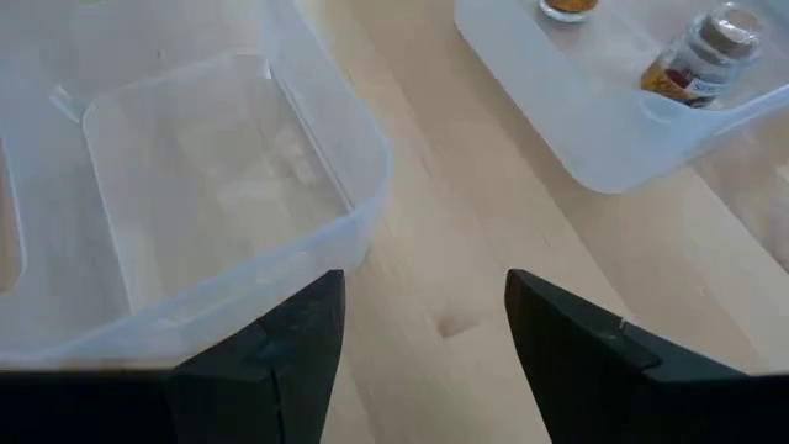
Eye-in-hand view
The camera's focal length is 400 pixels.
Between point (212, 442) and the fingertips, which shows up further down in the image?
point (212, 442)

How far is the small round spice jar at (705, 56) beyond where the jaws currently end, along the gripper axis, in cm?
13.9

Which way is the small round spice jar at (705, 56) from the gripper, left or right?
right

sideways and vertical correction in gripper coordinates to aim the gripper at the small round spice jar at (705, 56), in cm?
right 16.0 / up 6.5

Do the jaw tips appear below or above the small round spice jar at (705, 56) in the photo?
below

